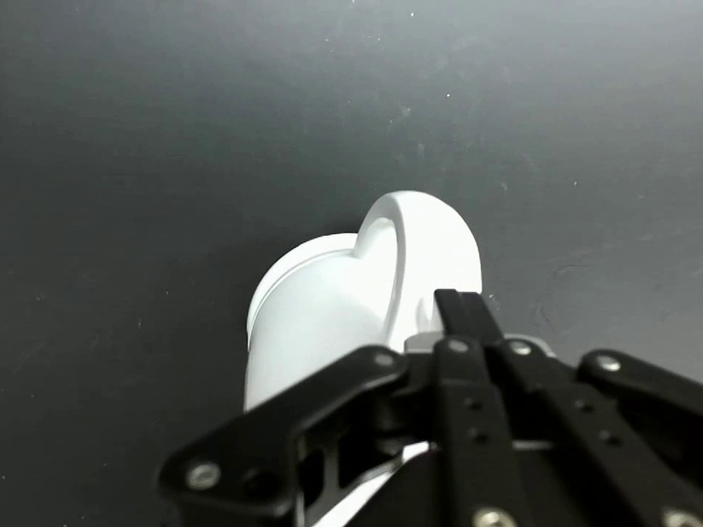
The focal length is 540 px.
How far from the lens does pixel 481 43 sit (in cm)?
33.5

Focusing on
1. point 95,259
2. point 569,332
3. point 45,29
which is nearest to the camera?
point 45,29

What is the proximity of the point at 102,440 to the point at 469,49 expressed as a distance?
369 mm

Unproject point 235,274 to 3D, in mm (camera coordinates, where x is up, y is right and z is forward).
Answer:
(-7, -78, 363)

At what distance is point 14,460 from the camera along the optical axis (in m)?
0.387

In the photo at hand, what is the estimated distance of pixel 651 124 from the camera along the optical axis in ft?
1.205

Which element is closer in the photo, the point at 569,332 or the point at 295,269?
the point at 295,269

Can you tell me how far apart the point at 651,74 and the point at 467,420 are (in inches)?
13.96

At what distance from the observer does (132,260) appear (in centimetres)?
35.1

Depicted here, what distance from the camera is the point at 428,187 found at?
36.1 centimetres

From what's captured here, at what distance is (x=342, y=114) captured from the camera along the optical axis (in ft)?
1.110

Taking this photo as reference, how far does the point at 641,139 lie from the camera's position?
0.371m

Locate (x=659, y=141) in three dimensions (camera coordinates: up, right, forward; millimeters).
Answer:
(85, 216, 373)

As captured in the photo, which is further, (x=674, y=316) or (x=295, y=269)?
(x=674, y=316)

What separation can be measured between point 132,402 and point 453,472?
35.7cm

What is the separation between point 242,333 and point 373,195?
133 millimetres

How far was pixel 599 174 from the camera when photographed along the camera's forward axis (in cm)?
37.5

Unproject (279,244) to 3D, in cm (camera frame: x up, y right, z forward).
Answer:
(1.2, -4.8, 36.0)

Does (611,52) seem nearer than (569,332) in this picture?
Yes

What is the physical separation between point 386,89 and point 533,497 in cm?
29.3

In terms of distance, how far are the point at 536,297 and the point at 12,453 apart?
394 millimetres

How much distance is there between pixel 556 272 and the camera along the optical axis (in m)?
0.396

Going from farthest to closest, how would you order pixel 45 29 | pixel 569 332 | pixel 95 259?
pixel 569 332 > pixel 95 259 > pixel 45 29
